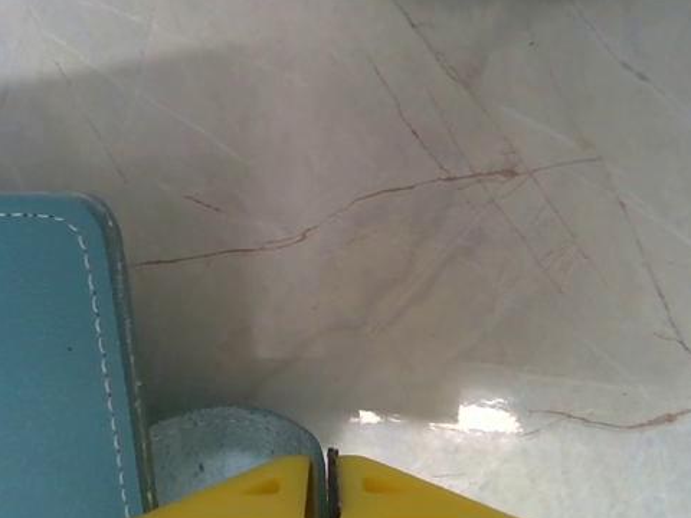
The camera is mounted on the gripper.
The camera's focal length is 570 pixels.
Question: Is it the point at (390, 489) or the point at (603, 225) that's farther from the camera?
Answer: The point at (603, 225)

Question: Which has the larger depth value, the point at (376, 130) or the point at (375, 501)?
Answer: The point at (376, 130)

Question: The point at (193, 123) — depth? Answer in centimetres. A rough figure will do.
Answer: 10 cm

Question: How far away from the viewer does the point at (651, 92) sit? Answer in centimetres. A rough figure will do.
Answer: 9 cm

Question: Please verify whether the lens is less than 10 cm from the point at (29, 311). True or false?
Answer: True

